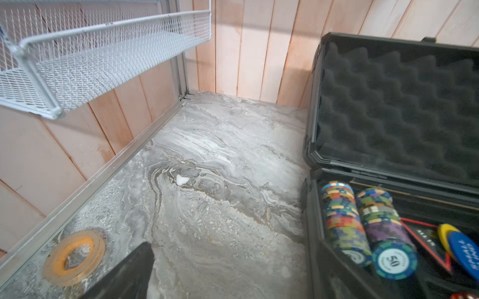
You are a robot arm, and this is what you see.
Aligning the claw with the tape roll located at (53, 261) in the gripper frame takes 19.2 centimeters left and 8.7 centimeters down.
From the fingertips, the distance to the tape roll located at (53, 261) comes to 21.6 centimeters.
